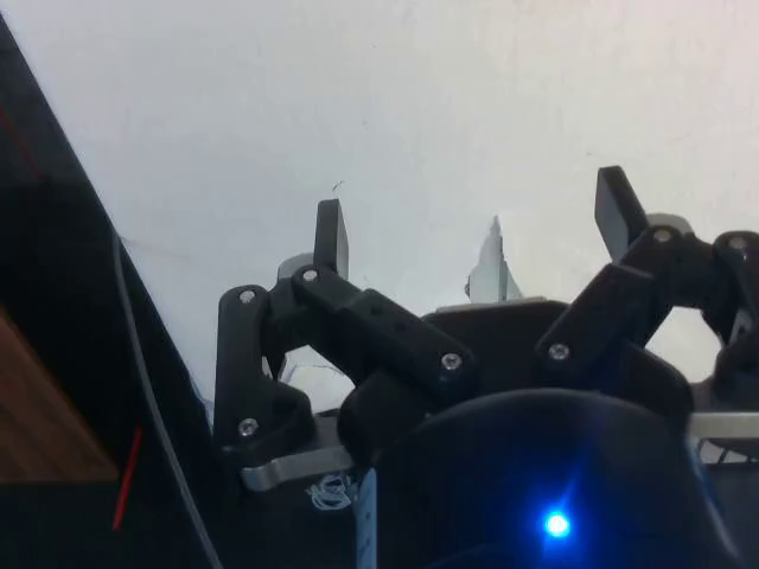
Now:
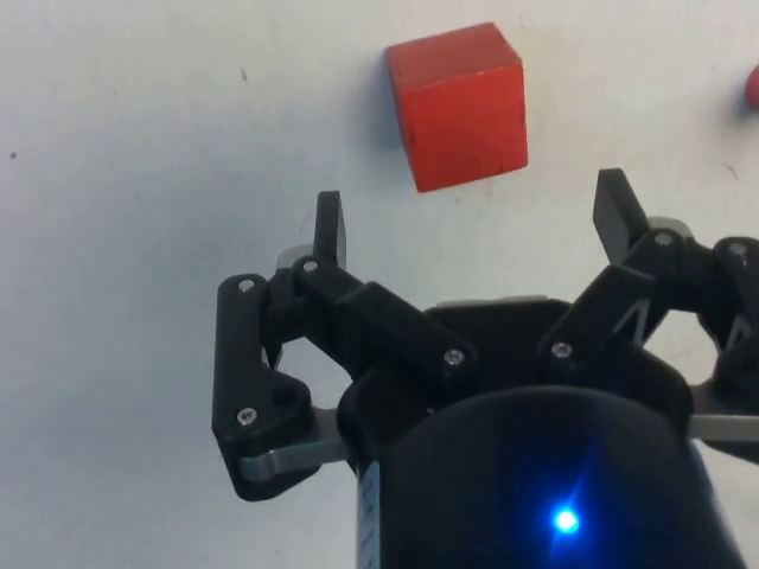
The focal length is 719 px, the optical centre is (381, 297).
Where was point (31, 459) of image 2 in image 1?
[207, 180]
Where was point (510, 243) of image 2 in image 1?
[554, 35]
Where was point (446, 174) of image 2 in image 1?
out of view
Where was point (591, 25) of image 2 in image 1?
out of view
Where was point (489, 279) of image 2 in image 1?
[536, 63]
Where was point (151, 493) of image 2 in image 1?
[283, 217]
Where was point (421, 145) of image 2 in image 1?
out of view
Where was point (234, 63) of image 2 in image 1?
out of view
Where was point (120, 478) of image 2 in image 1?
[264, 202]
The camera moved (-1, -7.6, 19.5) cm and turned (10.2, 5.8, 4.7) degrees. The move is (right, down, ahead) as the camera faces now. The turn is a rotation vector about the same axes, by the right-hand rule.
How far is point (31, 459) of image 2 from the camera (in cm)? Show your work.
Same point in image 1: (207, 180)
Lens distortion: small
Corrected for the turn = (207, 180) rotated by (-10.2, -5.8, -4.7) degrees = (126, 325)
Parallax in y = 325 - 459 = -134 px
Pixels from centre = 325 - 297 = 28 px
Depth = (focal length * move down - pixels from centre * move ahead) / parallax = (719 * (-7.6) - 28 * 19.5) / (-134) = (-5464.4 - 546) / (-134) = -6010.4 / (-134) = 44.9 cm
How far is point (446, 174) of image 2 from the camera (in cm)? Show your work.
Same point in image 1: out of view, so can't triangulate
Estimated depth: about 30.7 cm
